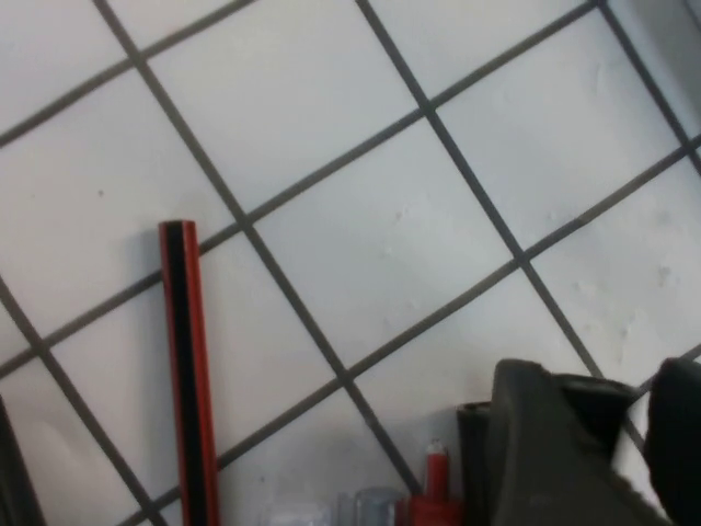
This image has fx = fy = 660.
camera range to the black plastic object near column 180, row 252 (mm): 132
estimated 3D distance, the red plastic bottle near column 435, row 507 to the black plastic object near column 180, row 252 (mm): 72
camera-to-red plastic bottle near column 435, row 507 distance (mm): 132
